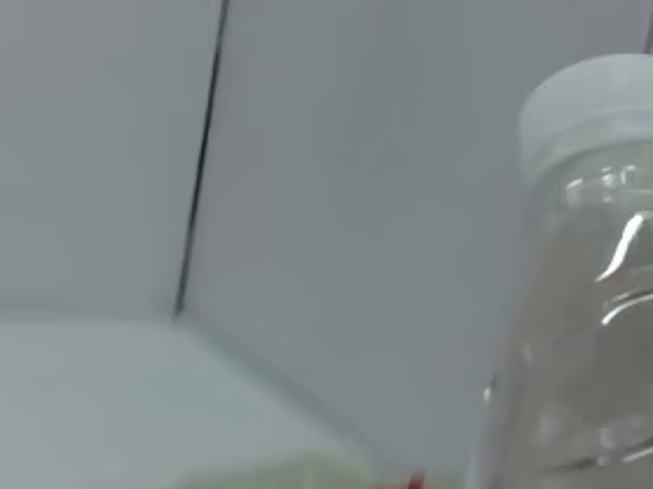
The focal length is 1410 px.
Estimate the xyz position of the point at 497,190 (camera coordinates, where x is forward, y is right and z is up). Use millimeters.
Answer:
(718, 87, 27)

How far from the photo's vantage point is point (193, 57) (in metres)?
0.955

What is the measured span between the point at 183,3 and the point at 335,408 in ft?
0.964

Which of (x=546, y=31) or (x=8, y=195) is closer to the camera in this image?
(x=546, y=31)

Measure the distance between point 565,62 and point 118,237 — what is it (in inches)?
15.58

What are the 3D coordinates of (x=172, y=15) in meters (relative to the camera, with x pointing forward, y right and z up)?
(0.939, -0.102, 0.151)

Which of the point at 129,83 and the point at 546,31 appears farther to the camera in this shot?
the point at 129,83

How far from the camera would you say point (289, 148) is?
887mm

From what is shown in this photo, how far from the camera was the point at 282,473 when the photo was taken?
23.77 inches

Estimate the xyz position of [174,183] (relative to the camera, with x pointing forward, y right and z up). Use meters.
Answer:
(0.976, -0.104, 0.042)

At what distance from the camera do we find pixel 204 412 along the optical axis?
829 mm

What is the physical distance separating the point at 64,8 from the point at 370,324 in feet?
0.944

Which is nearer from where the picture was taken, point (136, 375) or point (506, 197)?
point (506, 197)

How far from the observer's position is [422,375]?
76.6cm

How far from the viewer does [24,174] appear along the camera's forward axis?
3.022ft

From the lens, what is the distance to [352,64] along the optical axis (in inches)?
32.59

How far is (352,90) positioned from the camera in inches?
32.57

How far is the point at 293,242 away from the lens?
879 millimetres

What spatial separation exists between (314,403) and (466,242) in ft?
0.569

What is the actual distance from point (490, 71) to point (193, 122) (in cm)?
30.2

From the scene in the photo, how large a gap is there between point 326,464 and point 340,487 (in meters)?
0.013
